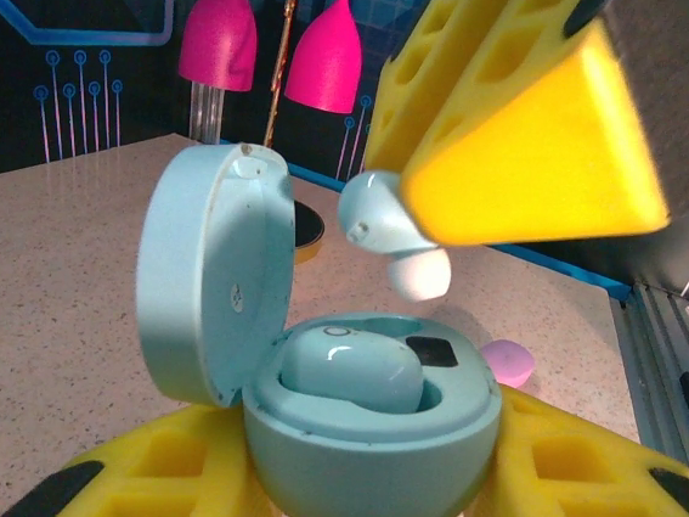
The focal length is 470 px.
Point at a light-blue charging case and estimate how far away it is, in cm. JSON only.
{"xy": [345, 467], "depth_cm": 5.6}
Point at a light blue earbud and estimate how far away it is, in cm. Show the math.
Position in the image: (367, 369)
Endpoints: (284, 350), (423, 383)
Apparent span = sqrt((423 - 284)^2 + (383 - 350)^2) = 143 px
True span: about 2.1 cm
Depth = focal length * true span / apparent span = 470 * 2.1 / 143 = 6.9 cm
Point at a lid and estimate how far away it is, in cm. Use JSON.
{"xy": [218, 236], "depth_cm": 7.3}
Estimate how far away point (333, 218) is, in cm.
63.1
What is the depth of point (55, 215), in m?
0.48
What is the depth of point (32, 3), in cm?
50.9
